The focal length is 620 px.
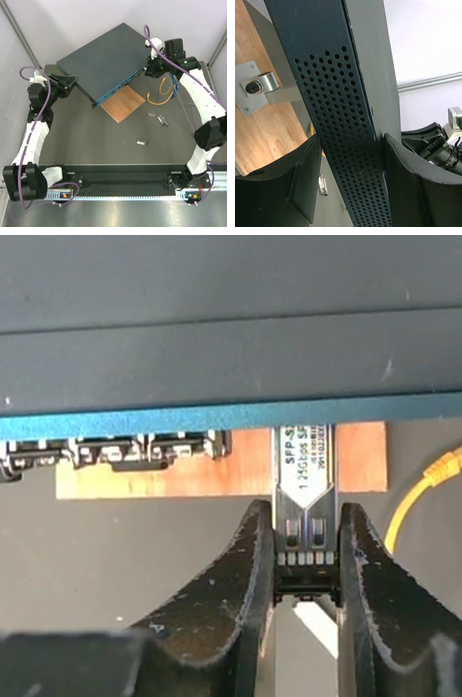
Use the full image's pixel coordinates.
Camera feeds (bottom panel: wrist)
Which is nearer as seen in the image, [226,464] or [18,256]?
[18,256]

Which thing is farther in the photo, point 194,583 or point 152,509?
point 152,509

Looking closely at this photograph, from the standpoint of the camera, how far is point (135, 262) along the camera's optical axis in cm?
11.8

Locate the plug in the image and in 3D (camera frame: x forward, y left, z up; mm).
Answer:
(304, 502), at (123, -15, -7)

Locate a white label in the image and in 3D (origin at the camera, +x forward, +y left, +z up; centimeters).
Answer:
(304, 461), at (12.3, -1.5, 0.1)

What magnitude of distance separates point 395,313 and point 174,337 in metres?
0.042

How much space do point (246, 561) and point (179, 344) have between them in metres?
0.043

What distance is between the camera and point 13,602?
453 mm

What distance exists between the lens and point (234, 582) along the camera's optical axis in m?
0.095

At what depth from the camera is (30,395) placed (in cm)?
12.3

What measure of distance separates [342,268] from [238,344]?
2.4cm

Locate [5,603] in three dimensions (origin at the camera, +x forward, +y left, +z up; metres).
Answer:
(0.454, 0.152, -0.094)

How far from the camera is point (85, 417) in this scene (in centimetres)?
12.2

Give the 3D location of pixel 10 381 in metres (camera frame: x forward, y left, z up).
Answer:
(0.124, 0.042, 0.016)

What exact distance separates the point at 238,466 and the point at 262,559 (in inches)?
12.04

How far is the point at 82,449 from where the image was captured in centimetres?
13.1

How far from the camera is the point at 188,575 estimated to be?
0.426m

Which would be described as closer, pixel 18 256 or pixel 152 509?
pixel 18 256

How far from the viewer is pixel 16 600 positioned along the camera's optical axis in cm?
45.3
